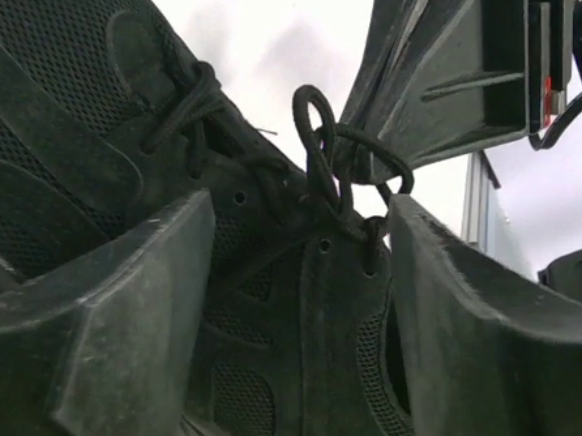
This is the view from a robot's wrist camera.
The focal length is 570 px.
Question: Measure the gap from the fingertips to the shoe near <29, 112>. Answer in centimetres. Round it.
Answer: The Euclidean distance from the gripper fingertips to the shoe near <29, 112> is 8 centimeters.

